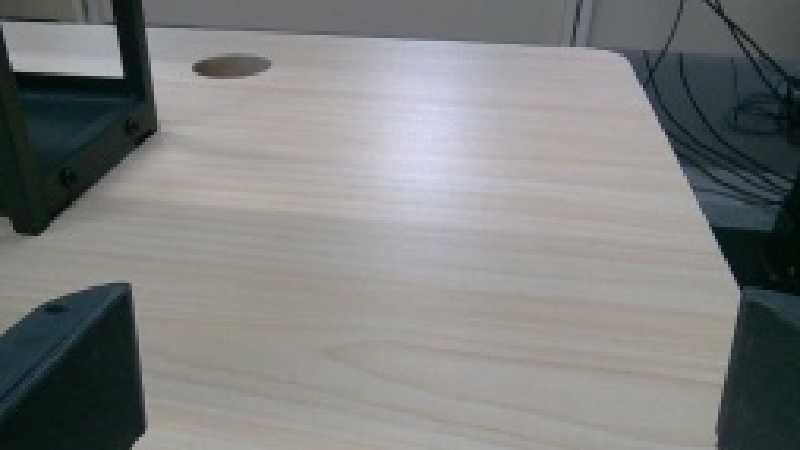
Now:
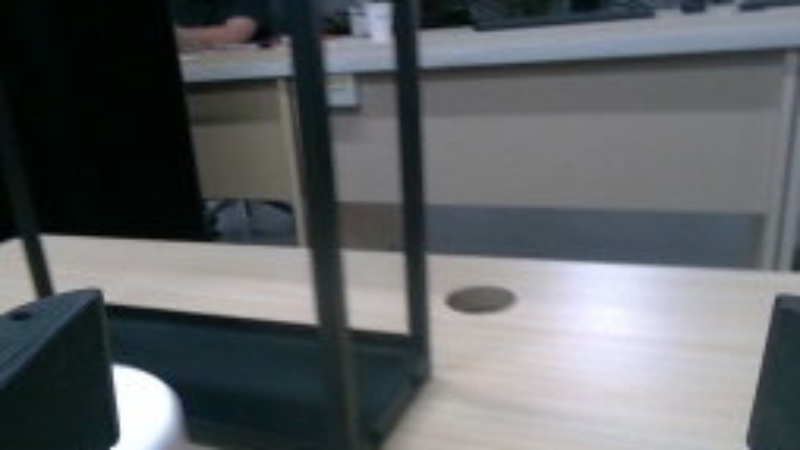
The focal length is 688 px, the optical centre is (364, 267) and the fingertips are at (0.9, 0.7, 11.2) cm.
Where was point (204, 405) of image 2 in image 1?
out of view
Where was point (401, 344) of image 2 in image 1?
[115, 91]
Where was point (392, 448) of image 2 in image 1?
[94, 194]
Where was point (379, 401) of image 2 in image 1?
[75, 143]
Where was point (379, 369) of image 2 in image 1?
[80, 114]
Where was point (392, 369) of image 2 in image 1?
[98, 115]
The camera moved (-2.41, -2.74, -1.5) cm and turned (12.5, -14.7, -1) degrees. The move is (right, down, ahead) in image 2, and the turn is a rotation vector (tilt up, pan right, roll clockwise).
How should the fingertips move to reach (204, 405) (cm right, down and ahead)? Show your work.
Same point in image 1: out of view, so can't triangulate
Estimated depth ≈ 18.1 cm
Right of the camera = (x − centre x) × depth / focal length = (204 − 364) × 18.1 / 688 = -4.2 cm
Down from the camera = (y − centre y) × depth / focal length = (405 − 267) × 18.1 / 688 = 3.6 cm
Offset = (right, down, depth) − fingertips = (-4.2, 3.6, 18.1) − (0.9, 0.7, 11.2) = (-5.1, 2.9, 6.9) cm
Between the fingers? no
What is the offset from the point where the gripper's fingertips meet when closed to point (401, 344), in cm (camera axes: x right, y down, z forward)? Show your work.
Same point in image 1: (115, 91)
Lens distortion: small
Corrected for the turn = (115, 91) rotated by (-12.5, 14.7, 1) degrees = (308, 248)
Disparity in y = 248 − 344 = -96 px
Pixels from centre = 248 − 267 = -19 px
Depth = (focal length × move down − pixels from centre × move ahead) / disparity = (688 × (-2.74) − (-19) × (-1.5)) / (-96) = (-1885.12 − 28.5) / (-96) = -1913.62 / (-96) = 19.9 cm
Right of the camera = (x − centre x) × depth / focal length = (401 − 364) × 19.9 / 688 = 1.1 cm
Down from the camera = (y − centre y) × depth / focal length = (344 − 267) × 19.9 / 688 = 2.2 cm
Offset = (right, down, depth) − fingertips = (1.1, 2.2, 19.9) − (0.9, 0.7, 11.2) = (0.2, 1.5, 8.7) cm
Between the fingers? no
